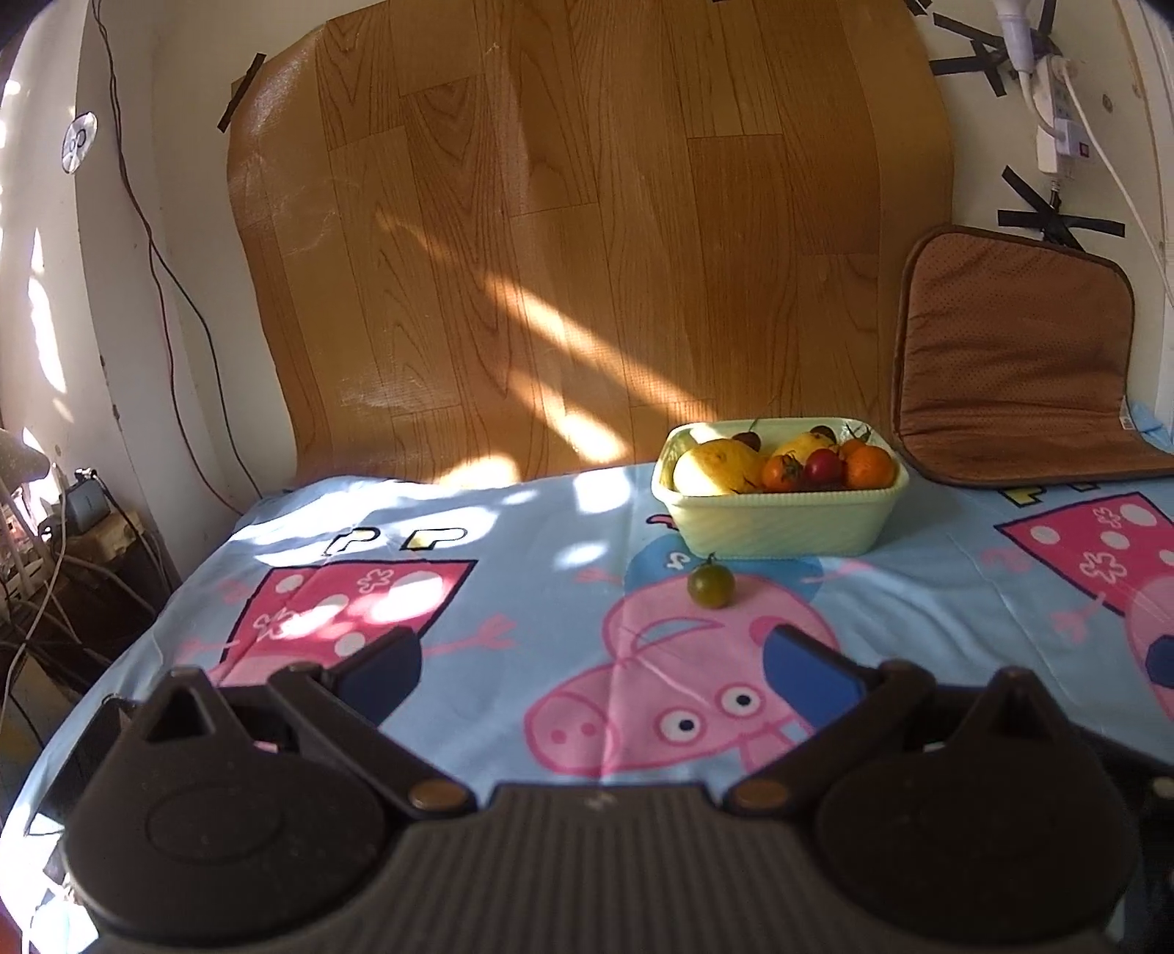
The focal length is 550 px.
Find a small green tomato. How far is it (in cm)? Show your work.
Location: (709, 583)
Edge pixels: (693, 569), (731, 603)
Size in the image = sqrt((731 - 693)^2 + (603 - 569)^2) = 51 px
True size: about 3.0 cm
Depth = focal length * true size / size in the image = 550 * 3.0 / 51 = 32.4 cm
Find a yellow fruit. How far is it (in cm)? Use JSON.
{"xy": [715, 467], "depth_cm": 36.5}
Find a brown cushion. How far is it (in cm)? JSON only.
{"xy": [1015, 352], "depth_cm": 45.6}
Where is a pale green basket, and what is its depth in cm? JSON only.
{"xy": [781, 525], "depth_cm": 33.2}
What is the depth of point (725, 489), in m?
0.356
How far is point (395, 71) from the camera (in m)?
0.394
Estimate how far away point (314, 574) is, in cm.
42.2
